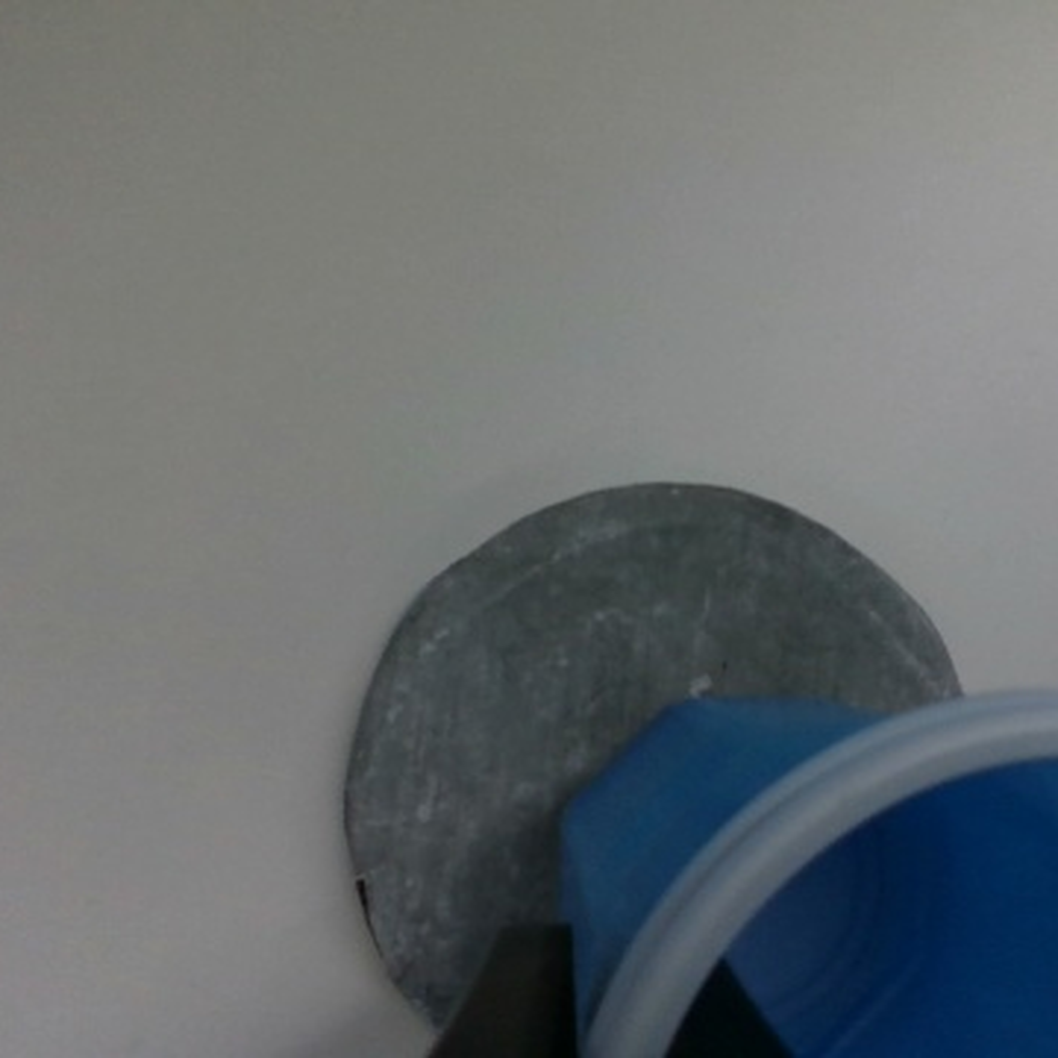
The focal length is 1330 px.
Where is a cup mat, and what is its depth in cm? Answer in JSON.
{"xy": [577, 662], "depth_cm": 18.1}
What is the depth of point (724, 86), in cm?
19.1
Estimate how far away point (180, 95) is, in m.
0.182
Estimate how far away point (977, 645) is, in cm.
19.0
